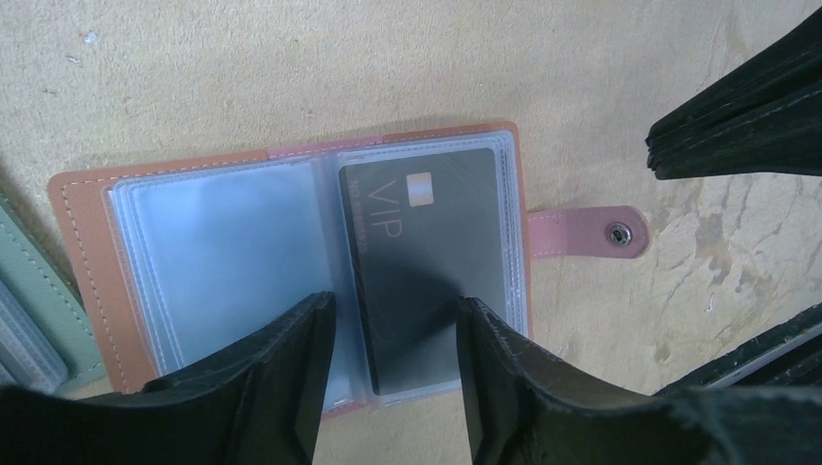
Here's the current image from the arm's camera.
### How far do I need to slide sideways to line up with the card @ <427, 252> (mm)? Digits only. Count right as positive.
12

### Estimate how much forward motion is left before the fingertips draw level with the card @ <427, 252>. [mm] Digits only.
13

